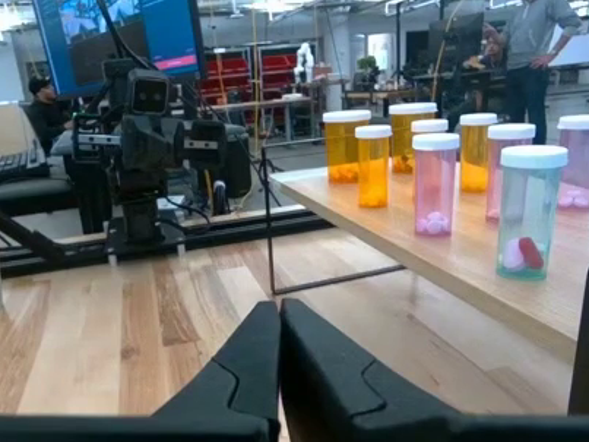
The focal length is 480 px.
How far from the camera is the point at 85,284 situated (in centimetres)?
63.1

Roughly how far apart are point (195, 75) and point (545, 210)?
0.928 m

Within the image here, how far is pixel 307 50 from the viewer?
3.775 m

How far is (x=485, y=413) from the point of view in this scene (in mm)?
369

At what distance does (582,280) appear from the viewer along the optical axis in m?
0.247

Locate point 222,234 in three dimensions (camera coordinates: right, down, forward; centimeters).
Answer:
(-12.1, 2.3, 77.4)

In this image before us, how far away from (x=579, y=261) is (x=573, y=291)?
0.043 metres

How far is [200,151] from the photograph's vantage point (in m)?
0.586

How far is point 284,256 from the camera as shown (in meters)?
0.692

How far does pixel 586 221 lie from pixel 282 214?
0.564 meters

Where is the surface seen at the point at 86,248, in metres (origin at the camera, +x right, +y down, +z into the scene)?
(-0.334, 0.043, 0.716)

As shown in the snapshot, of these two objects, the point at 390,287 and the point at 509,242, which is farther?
the point at 390,287

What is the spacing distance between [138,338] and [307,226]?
398 millimetres

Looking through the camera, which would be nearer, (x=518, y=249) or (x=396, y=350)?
(x=518, y=249)

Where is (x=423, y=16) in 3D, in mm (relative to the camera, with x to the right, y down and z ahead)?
(992, -1606, 3913)

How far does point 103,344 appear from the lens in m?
0.476

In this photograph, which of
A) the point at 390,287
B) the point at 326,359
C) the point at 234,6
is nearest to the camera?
the point at 326,359

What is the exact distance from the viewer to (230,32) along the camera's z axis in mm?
3675

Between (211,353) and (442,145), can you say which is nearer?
(442,145)

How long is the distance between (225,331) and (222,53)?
3.348 m

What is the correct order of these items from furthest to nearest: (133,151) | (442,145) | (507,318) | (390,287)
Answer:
1. (390,287)
2. (133,151)
3. (442,145)
4. (507,318)

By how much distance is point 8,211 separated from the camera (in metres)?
1.038

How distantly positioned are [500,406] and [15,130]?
392.8 cm
